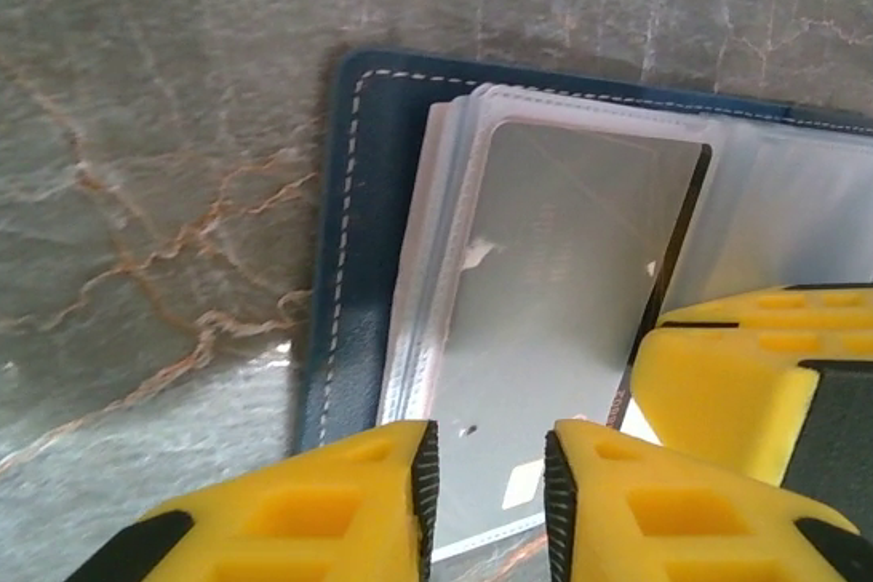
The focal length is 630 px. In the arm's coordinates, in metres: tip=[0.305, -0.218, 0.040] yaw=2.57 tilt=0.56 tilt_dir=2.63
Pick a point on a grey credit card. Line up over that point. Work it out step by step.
Grey credit card: at (578, 207)
Spot straight below the gripper: (430, 377)
Offset right in the image ≈ 0.031 m
Offset up in the image ≈ 0.024 m
Image right, in the arm's axes = (cos(yaw), sin(yaw)) = (cos(2.57), sin(2.57)) = (-0.841, 0.541)
Image up, in the arm's axes = (-sin(yaw), cos(yaw)) = (-0.541, -0.841)
Move = offset right · image right + offset up · image up = 0.031 · (-0.841, 0.541) + 0.024 · (-0.541, -0.841) = (-0.039, -0.003) m
Goal = tip + move = (0.305, -0.218) + (-0.039, -0.003) = (0.266, -0.221) m
Distance to move = √((-0.039)² + (-0.003)²) = 0.039 m
Lined up already (within 0.02 m)? 0.039 ≥ 0.02, so no
